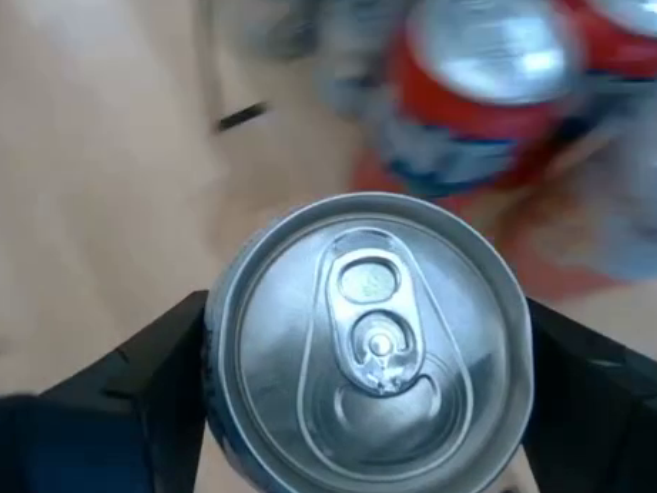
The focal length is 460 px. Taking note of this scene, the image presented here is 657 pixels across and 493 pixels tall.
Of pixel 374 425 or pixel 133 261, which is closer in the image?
pixel 374 425

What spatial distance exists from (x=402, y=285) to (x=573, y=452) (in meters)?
0.039

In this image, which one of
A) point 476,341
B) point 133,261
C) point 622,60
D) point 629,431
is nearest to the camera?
point 629,431

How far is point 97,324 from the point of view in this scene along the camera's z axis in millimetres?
358

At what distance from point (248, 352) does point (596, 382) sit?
0.186ft

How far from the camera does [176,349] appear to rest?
0.077 metres

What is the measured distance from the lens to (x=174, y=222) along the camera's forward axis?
395 millimetres

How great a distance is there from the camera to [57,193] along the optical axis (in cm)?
38.7

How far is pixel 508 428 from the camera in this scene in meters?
0.084

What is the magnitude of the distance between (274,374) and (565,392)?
1.97 inches

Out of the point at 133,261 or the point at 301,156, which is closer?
the point at 133,261

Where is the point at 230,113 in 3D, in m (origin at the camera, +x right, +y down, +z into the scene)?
(-0.094, -0.127, 0.439)

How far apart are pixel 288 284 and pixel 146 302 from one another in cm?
31.6

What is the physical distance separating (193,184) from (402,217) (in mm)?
343

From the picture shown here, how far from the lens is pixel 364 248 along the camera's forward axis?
9.2cm

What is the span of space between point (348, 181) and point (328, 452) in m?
0.369

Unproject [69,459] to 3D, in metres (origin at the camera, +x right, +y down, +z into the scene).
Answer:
(-0.028, 0.023, 0.049)

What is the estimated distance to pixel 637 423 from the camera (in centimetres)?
6.5

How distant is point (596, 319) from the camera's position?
42.1cm

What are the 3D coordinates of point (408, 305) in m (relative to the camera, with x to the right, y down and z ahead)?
(0.015, 0.011, 0.087)

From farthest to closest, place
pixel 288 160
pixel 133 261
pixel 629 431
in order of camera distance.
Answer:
pixel 288 160 → pixel 133 261 → pixel 629 431

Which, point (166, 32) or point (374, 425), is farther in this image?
point (166, 32)

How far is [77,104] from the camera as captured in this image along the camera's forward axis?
41.7 centimetres
